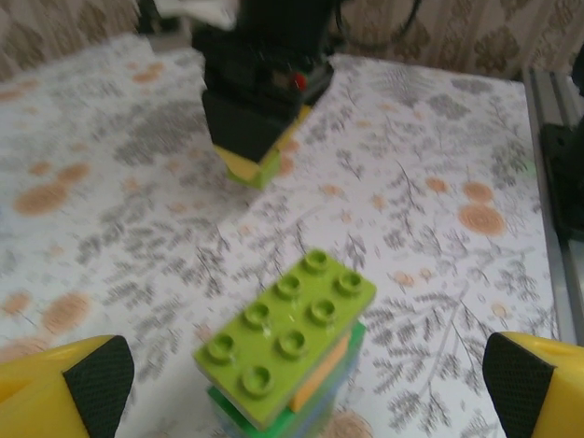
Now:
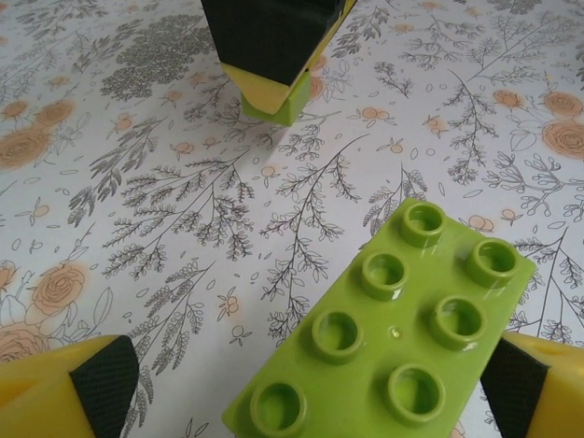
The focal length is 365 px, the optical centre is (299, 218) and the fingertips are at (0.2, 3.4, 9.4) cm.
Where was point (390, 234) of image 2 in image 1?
[298, 267]
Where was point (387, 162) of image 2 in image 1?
[337, 229]
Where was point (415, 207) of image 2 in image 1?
[314, 252]
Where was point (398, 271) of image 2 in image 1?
[298, 286]
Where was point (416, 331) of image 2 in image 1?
[303, 318]
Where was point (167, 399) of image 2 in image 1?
[149, 402]
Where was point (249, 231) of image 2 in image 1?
[224, 276]
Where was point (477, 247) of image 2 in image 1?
[342, 275]
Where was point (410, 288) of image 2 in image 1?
[303, 296]
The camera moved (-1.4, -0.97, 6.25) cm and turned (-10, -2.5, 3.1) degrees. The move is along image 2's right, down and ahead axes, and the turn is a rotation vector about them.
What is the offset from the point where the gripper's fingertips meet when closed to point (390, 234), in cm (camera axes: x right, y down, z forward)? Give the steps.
In image 1: (298, 267)
Lens distortion: small
Corrected for the turn = (298, 267) rotated by (10, 2.5, -3.1) degrees = (315, 203)
Parallax in x = 315 - 390 = -75 px
Pixels from centre = 315 - 299 = 16 px
Depth = (focal length × move right - pixels from centre × move ahead) / parallax = (365 × (-1.4) - 16 × 6.25) / (-75) = (-511 - 100) / (-75) = -611 / (-75) = 8.1 cm
Right of the camera = (x - centre x) × depth / focal length = (390 - 299) × 8.1 / 365 = 2.0 cm
Down from the camera = (y - centre y) × depth / focal length = (234 - 218) × 8.1 / 365 = 0.4 cm
Offset = (right, down, depth) - fingertips = (2.0, 0.4, 8.1) - (0.2, 3.4, 9.4) = (1.8, -3.0, -1.3) cm
If I closed now, would that point be between the fingertips? no
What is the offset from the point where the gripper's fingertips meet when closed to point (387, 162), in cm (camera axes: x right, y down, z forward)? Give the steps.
In image 1: (337, 229)
Lens distortion: small
Corrected for the turn = (337, 229) rotated by (10, 2.5, -3.1) degrees = (353, 162)
Parallax in x = 353 - 387 = -34 px
Pixels from centre = 353 - 299 = 54 px
Depth = (focal length × move right - pixels from centre × move ahead) / parallax = (365 × (-1.4) - 54 × 6.25) / (-34) = (-511 - 337.5) / (-34) = -848.5 / (-34) = 25.0 cm
Right of the camera = (x - centre x) × depth / focal length = (387 - 299) × 25.0 / 365 = 6.0 cm
Down from the camera = (y - centre y) × depth / focal length = (162 - 218) × 25.0 / 365 = -3.8 cm
Offset = (right, down, depth) - fingertips = (6.0, -3.8, 25.0) - (0.2, 3.4, 9.4) = (5.8, -7.2, 15.6) cm
If I closed now, would that point be between the fingertips? no
